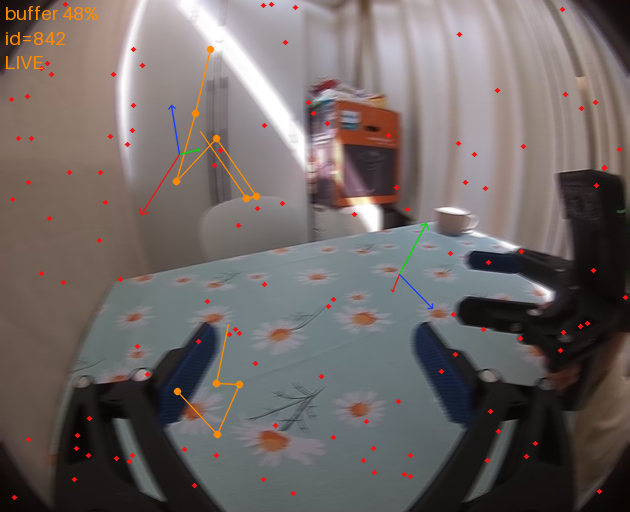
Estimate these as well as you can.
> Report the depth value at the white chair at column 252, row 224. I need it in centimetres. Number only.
88.6
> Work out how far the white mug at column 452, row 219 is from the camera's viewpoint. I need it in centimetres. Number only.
59.7
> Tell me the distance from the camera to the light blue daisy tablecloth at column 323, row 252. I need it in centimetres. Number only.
52.5
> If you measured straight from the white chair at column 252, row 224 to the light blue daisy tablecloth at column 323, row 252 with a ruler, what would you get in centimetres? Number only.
45.4
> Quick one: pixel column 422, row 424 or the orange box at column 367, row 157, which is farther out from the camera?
orange box at column 367, row 157
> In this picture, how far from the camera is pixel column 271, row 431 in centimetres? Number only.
15.2
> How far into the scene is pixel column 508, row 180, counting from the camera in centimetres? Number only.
73.5
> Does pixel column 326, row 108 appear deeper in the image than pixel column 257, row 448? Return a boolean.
true
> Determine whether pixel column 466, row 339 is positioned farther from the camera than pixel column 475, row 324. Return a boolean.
true
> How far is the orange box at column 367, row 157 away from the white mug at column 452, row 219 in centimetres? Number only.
69.0
